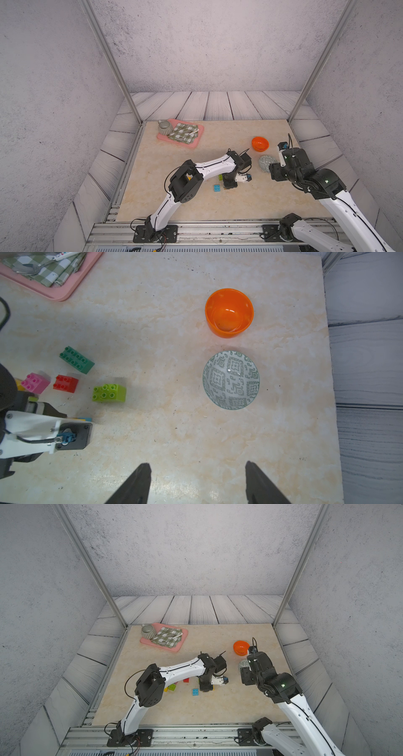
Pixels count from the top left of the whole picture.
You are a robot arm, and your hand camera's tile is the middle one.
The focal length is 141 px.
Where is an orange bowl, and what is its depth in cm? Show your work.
Position in the image: (229, 312)
Edge pixels: (207, 321), (251, 302)
Apparent size = √((251 - 207)² + (321 - 302)²) = 48 px
Physical size ≈ 11.6 cm
Distance = focal length × physical size / apparent size = 141 × 11.6 / 48 = 34.1 cm
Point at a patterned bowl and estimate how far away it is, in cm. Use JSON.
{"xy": [231, 380], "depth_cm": 33.4}
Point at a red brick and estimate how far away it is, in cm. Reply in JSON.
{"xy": [64, 383], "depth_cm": 31.5}
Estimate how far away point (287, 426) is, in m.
0.342
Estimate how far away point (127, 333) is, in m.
0.370
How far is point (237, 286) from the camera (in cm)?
42.9
